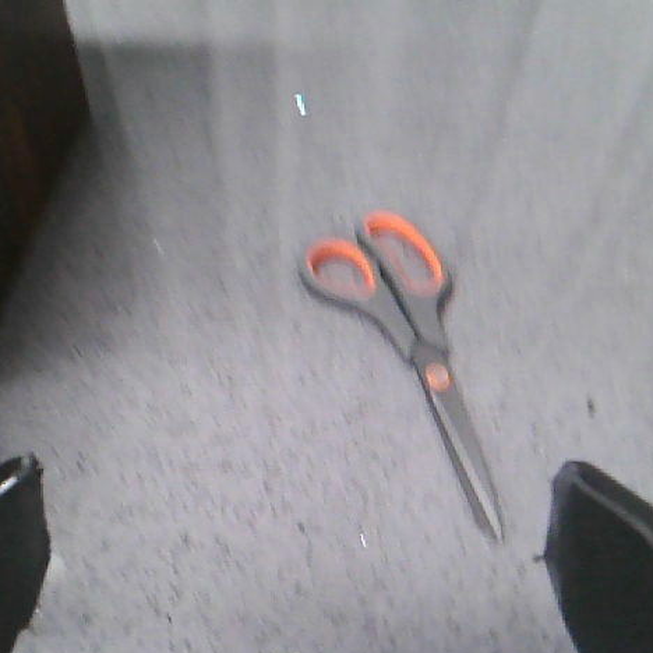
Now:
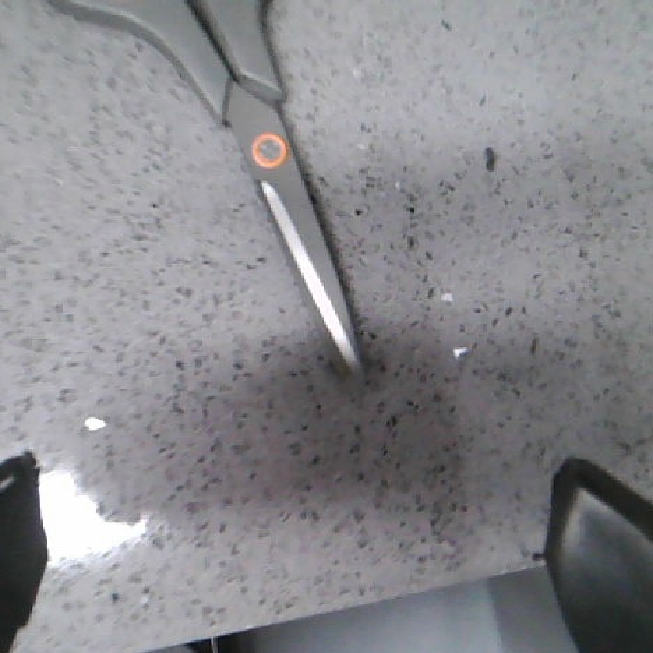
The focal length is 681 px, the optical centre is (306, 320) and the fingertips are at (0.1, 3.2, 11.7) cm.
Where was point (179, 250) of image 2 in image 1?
[372, 431]
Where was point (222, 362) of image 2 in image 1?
[395, 505]
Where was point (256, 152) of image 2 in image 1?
[430, 377]
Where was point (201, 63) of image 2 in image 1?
[397, 325]
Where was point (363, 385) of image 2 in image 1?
[499, 539]
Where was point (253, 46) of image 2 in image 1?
[431, 320]
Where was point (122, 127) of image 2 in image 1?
[345, 359]
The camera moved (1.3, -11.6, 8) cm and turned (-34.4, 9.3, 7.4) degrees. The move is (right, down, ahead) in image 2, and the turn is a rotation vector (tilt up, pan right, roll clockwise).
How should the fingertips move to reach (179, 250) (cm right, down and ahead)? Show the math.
In image 1: (372, 431)
Lens distortion: small
Without the rotation = (372, 431) rotated by (34.4, -9.3, -7.4) degrees = (245, -2)
Disparity in y = -2 - 250 = -252 px
Pixels from centre = -2 - 320 = -322 px
Depth = (focal length * move down - pixels from centre * move ahead) / disparity = (681 * (-11.6) - (-322) * 8) / (-252) = (-7899.6 - (-2576)) / (-252) = -5323.6 / (-252) = 21.1 cm
Right of the camera = (x - centre x) * depth / focal length = (179 - 306) * 21.1 / 681 = -3.9 cm
Down from the camera = (y - centre y) * depth / focal length = (250 - 320) * 21.1 / 681 = -2.2 cm
Offset = (right, down, depth) - fingertips = (-3.9, -2.2, 21.1) - (0.1, 3.2, 11.7) = (-4.0, -5.4, 9.4) cm
Between the fingers? no
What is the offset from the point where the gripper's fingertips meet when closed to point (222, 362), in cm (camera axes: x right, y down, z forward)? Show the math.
In image 1: (395, 505)
Lens distortion: small
Without the rotation = (395, 505) rotated by (34.4, -9.3, -7.4) degrees = (277, 77)
Disparity in y = 77 - 362 = -285 px
Pixels from centre = 77 - 320 = -243 px
Depth = (focal length * move down - pixels from centre * move ahead) / disparity = (681 * (-11.6) - (-243) * 8) / (-285) = (-7899.6 - (-1944)) / (-285) = -5955.6 / (-285) = 20.9 cm
Right of the camera = (x - centre x) * depth / focal length = (222 - 306) * 20.9 / 681 = -2.6 cm
Down from the camera = (y - centre y) * depth / focal length = (362 - 320) * 20.9 / 681 = 1.3 cm
Offset = (right, down, depth) - fingertips = (-2.6, 1.3, 20.9) - (0.1, 3.2, 11.7) = (-2.7, -1.9, 9.2) cm
Between the fingers? no
